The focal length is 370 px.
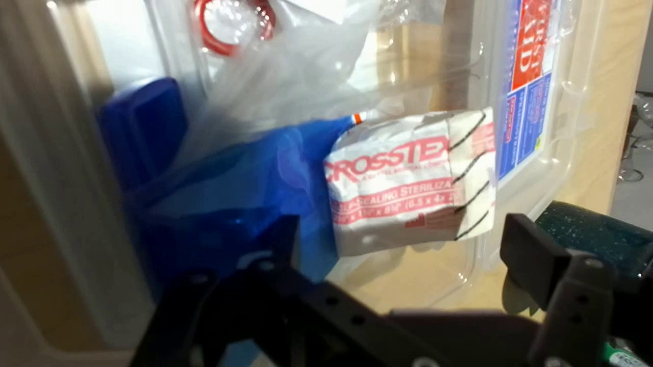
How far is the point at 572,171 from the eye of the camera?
36.5cm

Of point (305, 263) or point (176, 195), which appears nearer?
point (176, 195)

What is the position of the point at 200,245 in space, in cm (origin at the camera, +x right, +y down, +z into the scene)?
(-4.4, 2.1, 12.7)

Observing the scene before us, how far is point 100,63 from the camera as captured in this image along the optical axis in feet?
0.39

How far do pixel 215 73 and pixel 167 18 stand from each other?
0.075 ft

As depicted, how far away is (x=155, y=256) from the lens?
124mm

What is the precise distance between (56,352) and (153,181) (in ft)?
0.23

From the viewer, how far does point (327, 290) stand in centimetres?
9.5

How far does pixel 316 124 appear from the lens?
161 mm

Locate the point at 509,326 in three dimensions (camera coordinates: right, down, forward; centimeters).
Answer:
(4.4, 3.5, 9.1)

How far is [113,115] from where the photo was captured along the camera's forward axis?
110 millimetres

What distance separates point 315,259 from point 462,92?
4.72 inches

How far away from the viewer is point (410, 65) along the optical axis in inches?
7.89

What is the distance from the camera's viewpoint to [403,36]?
190 mm

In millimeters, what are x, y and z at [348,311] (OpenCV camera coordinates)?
(4, 30, 88)

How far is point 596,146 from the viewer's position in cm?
38.4

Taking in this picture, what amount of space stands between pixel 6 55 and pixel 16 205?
0.148ft

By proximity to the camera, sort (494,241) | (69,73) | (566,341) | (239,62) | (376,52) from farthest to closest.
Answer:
1. (494,241)
2. (376,52)
3. (239,62)
4. (69,73)
5. (566,341)

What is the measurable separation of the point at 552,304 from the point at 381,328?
4.4cm

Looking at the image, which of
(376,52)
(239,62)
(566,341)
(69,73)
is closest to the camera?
(566,341)

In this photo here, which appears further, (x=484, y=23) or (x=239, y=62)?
(x=484, y=23)

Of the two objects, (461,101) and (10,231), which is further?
(461,101)
